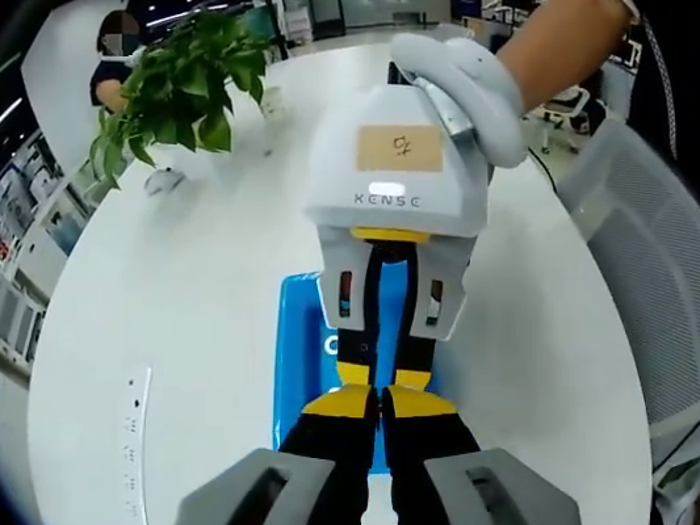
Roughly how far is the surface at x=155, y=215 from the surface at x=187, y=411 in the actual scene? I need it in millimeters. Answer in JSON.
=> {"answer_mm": 420}
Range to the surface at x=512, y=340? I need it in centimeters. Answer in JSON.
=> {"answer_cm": 23}
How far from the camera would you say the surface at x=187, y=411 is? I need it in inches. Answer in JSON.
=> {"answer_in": 9}
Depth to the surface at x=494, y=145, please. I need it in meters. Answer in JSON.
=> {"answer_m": 0.08}
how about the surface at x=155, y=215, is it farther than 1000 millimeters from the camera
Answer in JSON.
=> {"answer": false}
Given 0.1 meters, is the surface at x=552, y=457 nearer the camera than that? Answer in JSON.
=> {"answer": false}
